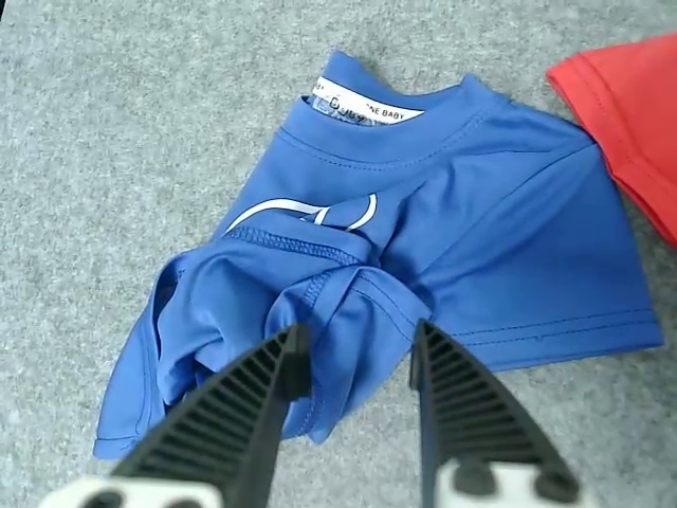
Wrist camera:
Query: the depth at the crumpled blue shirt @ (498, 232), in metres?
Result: It's roughly 0.238m from the lens.
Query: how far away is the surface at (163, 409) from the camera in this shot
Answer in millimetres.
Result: 239mm, roughly.
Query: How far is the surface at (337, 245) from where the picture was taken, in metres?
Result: I'd estimate 0.229m.
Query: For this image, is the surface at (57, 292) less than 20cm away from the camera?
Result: Nope.
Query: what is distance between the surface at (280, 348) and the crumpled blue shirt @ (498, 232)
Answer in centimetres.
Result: About 15.6cm.
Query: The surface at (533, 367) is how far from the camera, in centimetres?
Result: I'd estimate 23.6cm.
